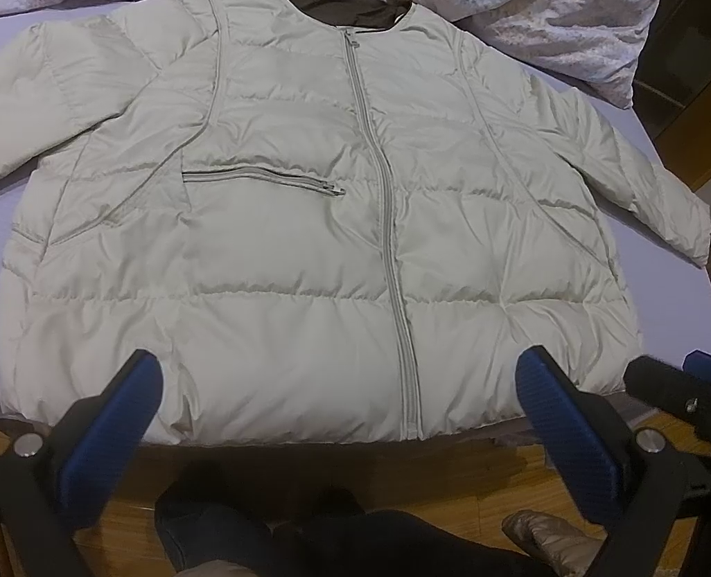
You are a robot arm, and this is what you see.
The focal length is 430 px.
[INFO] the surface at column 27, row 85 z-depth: 29.1 cm
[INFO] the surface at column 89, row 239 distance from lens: 25.6 cm
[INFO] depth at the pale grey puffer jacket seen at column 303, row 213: 30.0 cm
